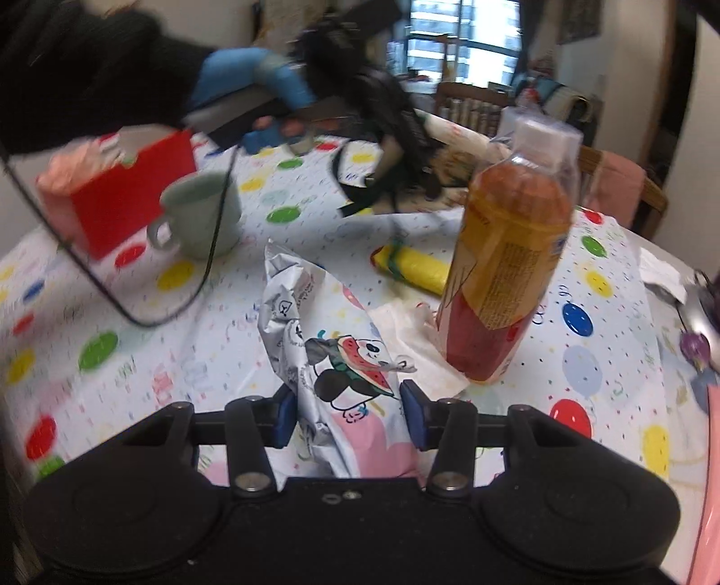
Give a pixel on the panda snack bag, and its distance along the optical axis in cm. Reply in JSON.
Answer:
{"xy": [333, 356], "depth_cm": 13.1}

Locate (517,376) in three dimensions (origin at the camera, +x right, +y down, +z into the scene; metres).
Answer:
(0.129, 0.055, 0.238)

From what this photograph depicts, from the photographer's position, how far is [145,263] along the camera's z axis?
336 mm

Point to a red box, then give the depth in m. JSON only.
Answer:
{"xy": [131, 189], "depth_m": 0.347}

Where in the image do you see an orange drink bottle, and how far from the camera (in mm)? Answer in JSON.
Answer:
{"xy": [509, 261], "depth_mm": 161}

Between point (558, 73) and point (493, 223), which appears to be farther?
point (558, 73)

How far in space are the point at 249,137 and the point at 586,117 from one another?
193.4cm

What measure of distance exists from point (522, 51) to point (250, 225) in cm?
476.3

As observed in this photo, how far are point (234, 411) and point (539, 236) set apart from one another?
0.502 ft

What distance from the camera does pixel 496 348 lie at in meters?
0.204

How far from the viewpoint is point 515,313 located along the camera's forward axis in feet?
0.596

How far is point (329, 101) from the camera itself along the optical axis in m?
0.222

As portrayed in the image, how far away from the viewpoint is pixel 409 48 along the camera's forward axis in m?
3.780

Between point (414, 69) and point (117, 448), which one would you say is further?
point (414, 69)

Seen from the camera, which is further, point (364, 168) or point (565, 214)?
point (364, 168)

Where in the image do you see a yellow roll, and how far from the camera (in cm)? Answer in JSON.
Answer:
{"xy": [414, 266], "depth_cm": 30.0}

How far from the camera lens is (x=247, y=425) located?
81 millimetres

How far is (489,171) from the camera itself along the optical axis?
0.157 meters

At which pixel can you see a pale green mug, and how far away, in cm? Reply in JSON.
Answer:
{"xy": [198, 221], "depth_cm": 29.4}

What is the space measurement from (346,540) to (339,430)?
71mm

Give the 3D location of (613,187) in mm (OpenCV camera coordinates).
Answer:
(731, -338, 688)

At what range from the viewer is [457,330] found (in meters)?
0.210

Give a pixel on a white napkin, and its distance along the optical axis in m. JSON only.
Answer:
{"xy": [419, 342], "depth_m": 0.239}
